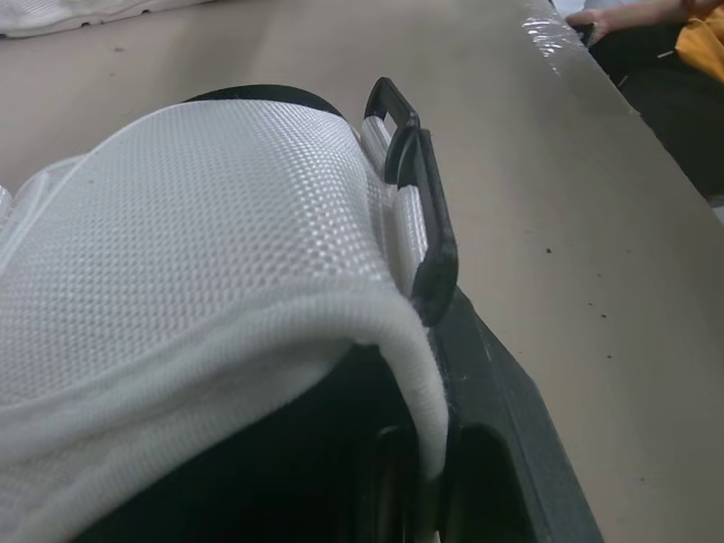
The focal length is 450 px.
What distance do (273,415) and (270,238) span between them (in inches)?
0.89

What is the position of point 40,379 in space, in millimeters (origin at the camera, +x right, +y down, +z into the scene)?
(-41, 14, 55)

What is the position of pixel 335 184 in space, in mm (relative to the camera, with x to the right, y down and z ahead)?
(-4, -13, 67)

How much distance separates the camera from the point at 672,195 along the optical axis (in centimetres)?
17.2

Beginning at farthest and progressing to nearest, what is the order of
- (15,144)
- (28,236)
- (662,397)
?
(15,144), (662,397), (28,236)

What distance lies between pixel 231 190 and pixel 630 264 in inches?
5.33

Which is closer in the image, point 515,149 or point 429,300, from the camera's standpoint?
point 429,300

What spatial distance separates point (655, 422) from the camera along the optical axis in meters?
0.110

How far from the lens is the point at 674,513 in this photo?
0.096 metres

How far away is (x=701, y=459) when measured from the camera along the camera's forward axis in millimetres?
104

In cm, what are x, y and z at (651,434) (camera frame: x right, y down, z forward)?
(7.0, 4.1, 10.7)

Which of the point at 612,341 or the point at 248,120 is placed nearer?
the point at 248,120

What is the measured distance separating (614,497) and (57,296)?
4.51 inches

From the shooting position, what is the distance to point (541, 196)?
167 mm

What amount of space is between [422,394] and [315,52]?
0.221 meters

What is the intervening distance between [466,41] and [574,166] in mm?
118

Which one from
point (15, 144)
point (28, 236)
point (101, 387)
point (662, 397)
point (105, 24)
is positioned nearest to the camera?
point (101, 387)

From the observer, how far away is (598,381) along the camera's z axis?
117 millimetres

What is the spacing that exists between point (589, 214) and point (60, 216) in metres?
0.160

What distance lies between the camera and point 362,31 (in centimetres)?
25.1

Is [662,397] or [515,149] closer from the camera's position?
[662,397]

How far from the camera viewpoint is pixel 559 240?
15.2 centimetres

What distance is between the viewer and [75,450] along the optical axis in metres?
0.053
